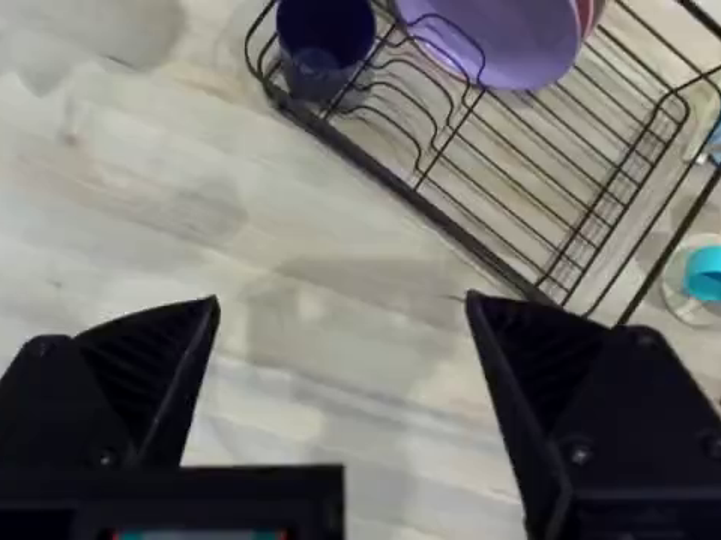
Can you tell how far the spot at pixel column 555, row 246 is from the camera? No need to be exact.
57 cm
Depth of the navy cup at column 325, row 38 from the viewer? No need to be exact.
48 cm
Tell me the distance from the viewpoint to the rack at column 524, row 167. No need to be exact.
57 cm
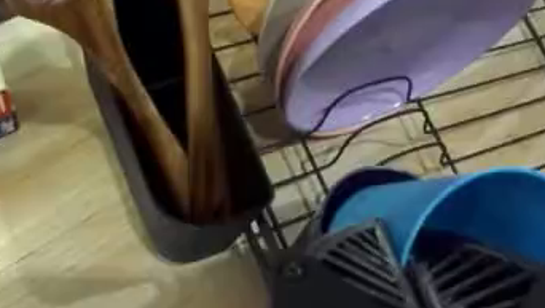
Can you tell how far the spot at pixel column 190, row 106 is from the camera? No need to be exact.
28 cm
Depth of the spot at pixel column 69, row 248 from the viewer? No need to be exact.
35 cm
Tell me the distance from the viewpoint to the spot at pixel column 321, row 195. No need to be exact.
42 cm
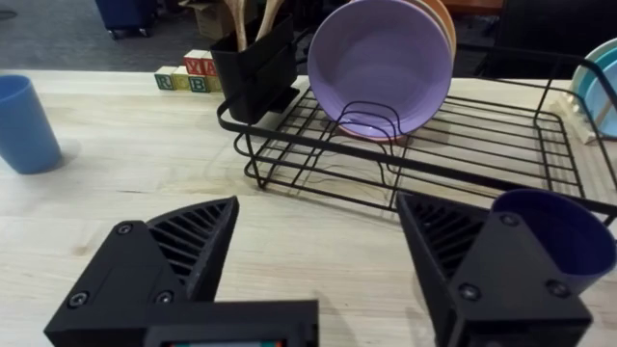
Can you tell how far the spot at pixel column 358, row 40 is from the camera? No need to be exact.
43 cm
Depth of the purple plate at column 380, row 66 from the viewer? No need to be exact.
44 cm
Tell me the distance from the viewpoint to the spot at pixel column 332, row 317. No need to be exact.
29 cm
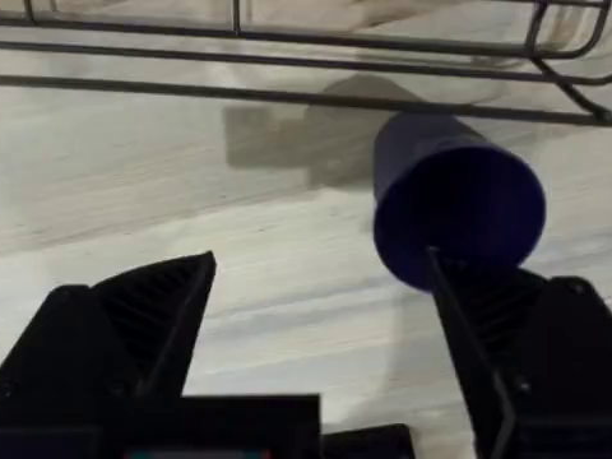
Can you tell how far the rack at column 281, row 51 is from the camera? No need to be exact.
27 cm
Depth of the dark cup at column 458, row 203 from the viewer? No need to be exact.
27 cm
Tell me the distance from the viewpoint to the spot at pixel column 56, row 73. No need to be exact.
28 cm
